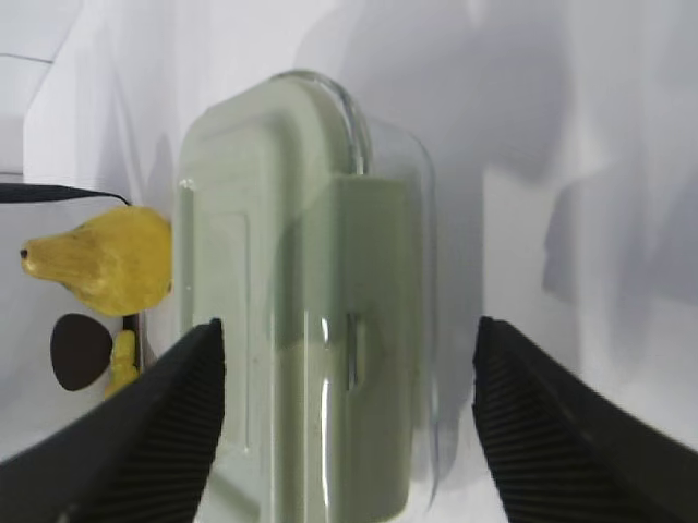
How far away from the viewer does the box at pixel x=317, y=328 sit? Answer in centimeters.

The depth is 13.1 centimeters.

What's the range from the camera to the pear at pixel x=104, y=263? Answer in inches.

Looks like 12.5 inches.

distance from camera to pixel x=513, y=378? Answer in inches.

3.7 inches, roughly.

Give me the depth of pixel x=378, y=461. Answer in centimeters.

It's roughly 13.5 centimeters from the lens.

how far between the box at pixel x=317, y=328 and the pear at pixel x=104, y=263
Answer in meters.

Roughly 0.231 meters in a straight line.

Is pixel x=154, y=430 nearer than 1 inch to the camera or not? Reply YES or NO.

NO

